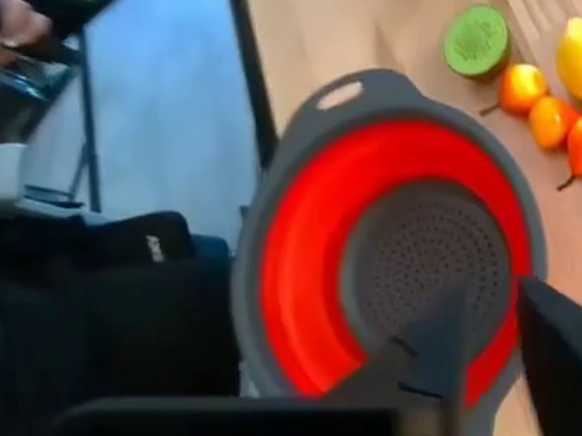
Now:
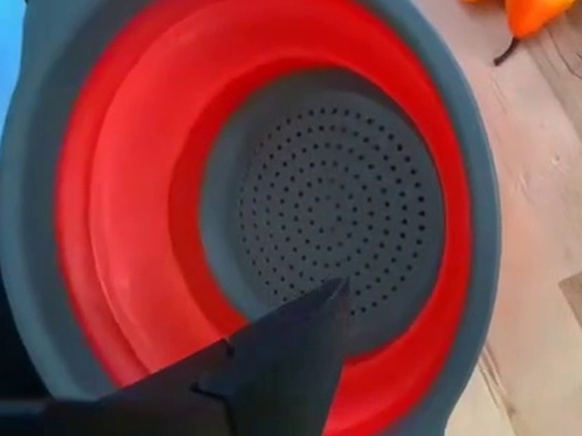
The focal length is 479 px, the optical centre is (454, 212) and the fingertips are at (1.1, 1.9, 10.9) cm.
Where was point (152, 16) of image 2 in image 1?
[348, 140]
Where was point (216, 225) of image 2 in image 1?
[349, 275]
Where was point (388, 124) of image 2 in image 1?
[479, 220]
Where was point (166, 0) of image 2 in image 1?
[362, 132]
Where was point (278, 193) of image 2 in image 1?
[397, 257]
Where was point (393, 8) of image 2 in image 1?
[494, 151]
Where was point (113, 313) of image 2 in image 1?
[285, 329]
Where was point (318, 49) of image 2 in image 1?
[443, 168]
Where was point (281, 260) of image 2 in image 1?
[390, 304]
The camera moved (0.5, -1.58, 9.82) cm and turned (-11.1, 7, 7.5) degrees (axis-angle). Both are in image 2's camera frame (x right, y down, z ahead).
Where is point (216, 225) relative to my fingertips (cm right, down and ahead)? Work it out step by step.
In image 1: (349, 275)
Lens distortion: small
Without the rotation = (349, 275) rotated by (11.1, -7, -7.5) degrees = (290, 200)
Parallax in x = 290 - 216 = 74 px
Pixels from centre = 290 - 454 = -164 px
Depth = (focal length * move right - pixels from centre * move ahead) / parallax = (479 * 0.5 - (-164) * 9.82) / 74 = (239.5 - (-1610.48)) / 74 = 1849.98 / 74 = 25.0 cm
Right of the camera = (x - centre x) * depth / focal length = (216 - 454) * 25.0 / 479 = -12.4 cm
Down from the camera = (y - centre y) * depth / focal length = (225 - 212) * 25.0 / 479 = 0.7 cm
Offset = (right, down, depth) - fingertips = (-12.4, 0.7, 25.0) - (1.1, 1.9, 10.9) = (-13.5, -1.2, 14.1) cm
Between the fingers? no
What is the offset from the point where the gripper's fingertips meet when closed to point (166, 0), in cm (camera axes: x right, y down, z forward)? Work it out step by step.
In image 1: (362, 132)
Lens distortion: small
Without the rotation = (362, 132) rotated by (11.1, -7, -7.5) degrees = (276, 46)
Parallax in x = 276 - 166 = 110 px
Pixels from centre = 276 - 454 = -178 px
Depth = (focal length * move right - pixels from centre * move ahead) / parallax = (479 * 0.5 - (-178) * 9.82) / 110 = (239.5 - (-1747.96)) / 110 = 1987.46 / 110 = 18.1 cm
Right of the camera = (x - centre x) * depth / focal length = (166 - 454) * 18.1 / 479 = -10.9 cm
Down from the camera = (y - centre y) * depth / focal length = (0 - 212) * 18.1 / 479 = -8.0 cm
Offset = (right, down, depth) - fingertips = (-10.9, -8.0, 18.1) - (1.1, 1.9, 10.9) = (-12.0, -9.9, 7.2) cm
Between the fingers? no
